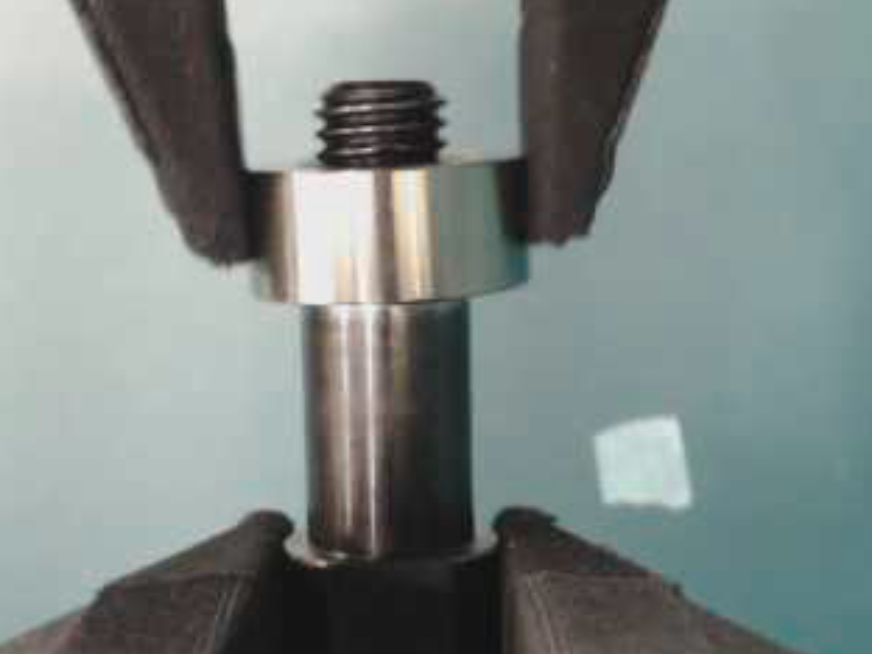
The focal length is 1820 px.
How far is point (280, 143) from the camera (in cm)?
25.5
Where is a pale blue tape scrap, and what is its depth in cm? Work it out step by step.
Location: (641, 462)
Endpoints: (635, 417), (648, 508)
Size in pixels = sqrt((648 - 635)^2 + (508 - 417)^2) = 92 px
Actual size ≈ 1.2 cm
Distance = focal length * actual size / size in pixels = 1820 * 1.2 / 92 = 23.7 cm
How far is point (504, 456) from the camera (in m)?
0.24
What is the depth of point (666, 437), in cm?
23.7
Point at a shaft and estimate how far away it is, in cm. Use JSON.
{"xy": [387, 409], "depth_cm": 15.1}
